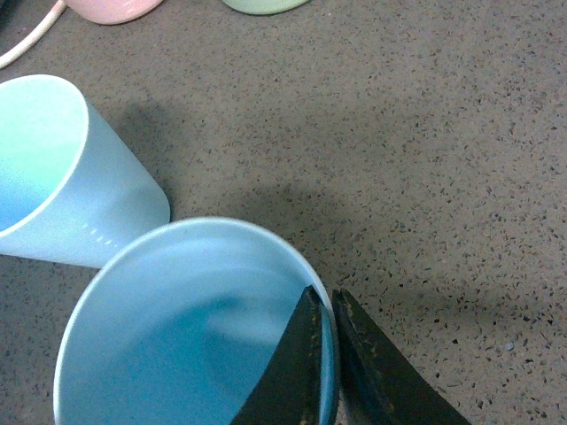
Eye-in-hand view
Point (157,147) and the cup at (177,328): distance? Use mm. About 135 mm
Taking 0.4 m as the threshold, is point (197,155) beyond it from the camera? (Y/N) N
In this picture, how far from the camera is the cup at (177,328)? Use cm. About 13.7 cm
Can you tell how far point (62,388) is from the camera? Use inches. About 3.6 in
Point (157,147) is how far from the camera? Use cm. About 23.0 cm
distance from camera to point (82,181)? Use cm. About 13.3 cm
